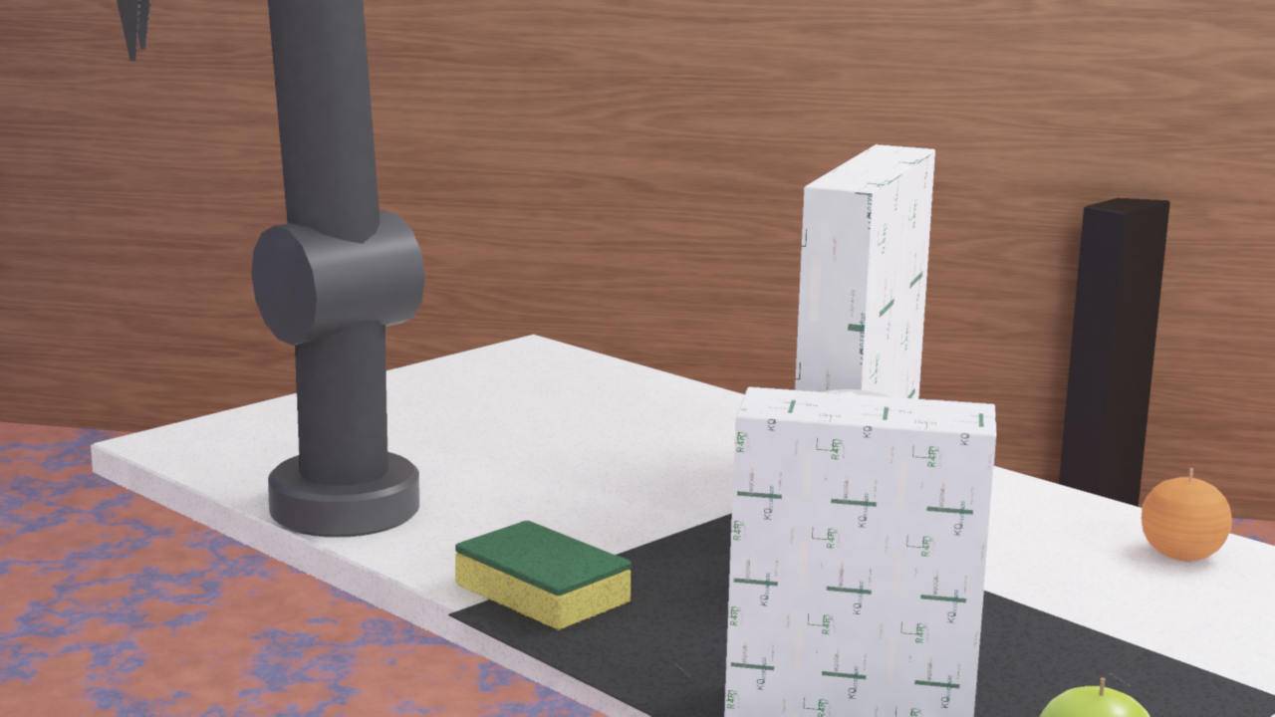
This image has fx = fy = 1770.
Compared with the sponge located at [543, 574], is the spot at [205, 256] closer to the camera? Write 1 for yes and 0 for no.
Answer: 0
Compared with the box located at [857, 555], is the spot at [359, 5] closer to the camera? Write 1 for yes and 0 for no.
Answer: 0
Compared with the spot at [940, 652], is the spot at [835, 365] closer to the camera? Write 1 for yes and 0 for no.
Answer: 0
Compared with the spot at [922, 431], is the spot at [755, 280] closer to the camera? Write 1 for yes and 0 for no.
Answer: 0
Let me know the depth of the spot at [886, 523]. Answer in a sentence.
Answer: From the lens, the spot at [886, 523] is about 1.0 meters away.
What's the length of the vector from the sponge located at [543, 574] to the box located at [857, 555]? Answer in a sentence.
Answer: The segment joining the sponge located at [543, 574] and the box located at [857, 555] has a length of 0.3 meters.
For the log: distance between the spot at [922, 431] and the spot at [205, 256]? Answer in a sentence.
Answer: The spot at [922, 431] and the spot at [205, 256] sit about 3.3 meters from each other.
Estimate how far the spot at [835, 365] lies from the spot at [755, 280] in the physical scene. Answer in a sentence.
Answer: The segment joining the spot at [755, 280] and the spot at [835, 365] has a length of 2.6 meters.
